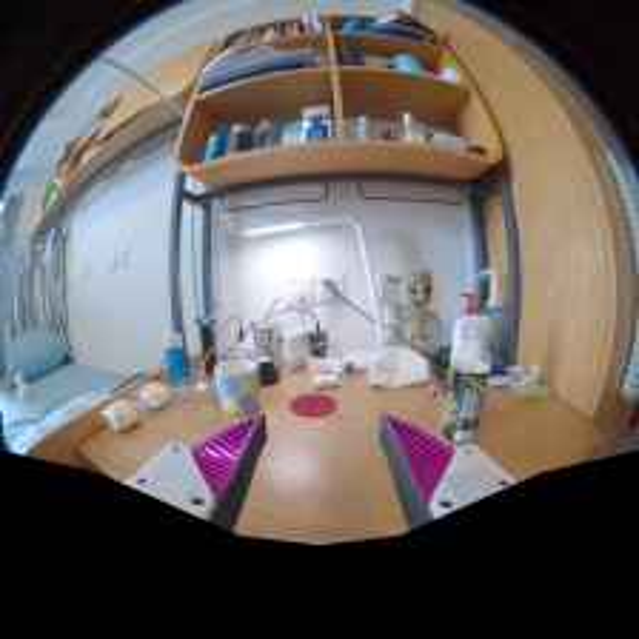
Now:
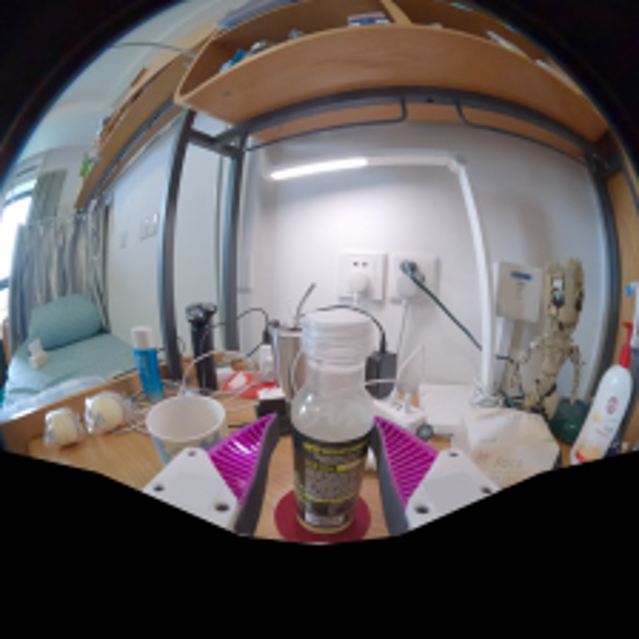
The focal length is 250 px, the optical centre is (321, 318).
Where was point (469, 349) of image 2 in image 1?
[368, 325]
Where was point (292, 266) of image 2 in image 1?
[252, 288]
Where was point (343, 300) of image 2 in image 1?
[288, 306]
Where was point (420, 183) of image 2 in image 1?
[333, 231]
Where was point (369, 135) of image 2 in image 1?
[301, 197]
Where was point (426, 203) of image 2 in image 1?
[336, 244]
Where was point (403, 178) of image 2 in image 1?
[322, 228]
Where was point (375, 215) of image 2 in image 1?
[305, 253]
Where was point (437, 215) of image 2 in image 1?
[343, 250]
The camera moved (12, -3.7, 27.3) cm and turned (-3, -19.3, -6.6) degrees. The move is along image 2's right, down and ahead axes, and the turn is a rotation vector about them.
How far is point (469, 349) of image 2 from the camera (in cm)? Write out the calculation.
Same point in image 1: (368, 325)
Lens distortion: too large to triangulate
Depth by eye: about 38.5 cm
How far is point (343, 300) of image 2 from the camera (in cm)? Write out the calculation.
Same point in image 1: (288, 306)
Lens distortion: small
Without the rotation = (288, 306) rotated by (3, 19.3, 6.6) degrees = (375, 294)
Disparity in x = 375 - 343 = 32 px
Pixels from centre = 375 - 321 = 54 px
Depth = (focal length * move right - pixels from centre * move ahead) / disparity = (250 * 12 - 54 * 27.3) / 32 = (3000 - 1474.2) / 32 = 1525.8 / 32 = 47.7 cm
